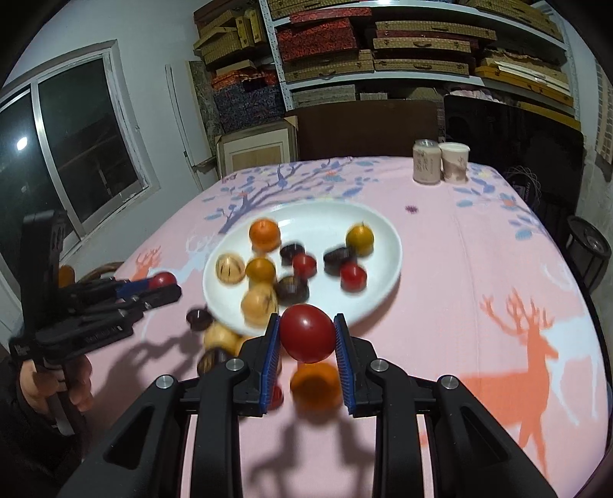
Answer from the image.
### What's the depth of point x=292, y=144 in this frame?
132.5 cm

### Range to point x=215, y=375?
6.7 cm

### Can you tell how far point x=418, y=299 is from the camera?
24.4 cm

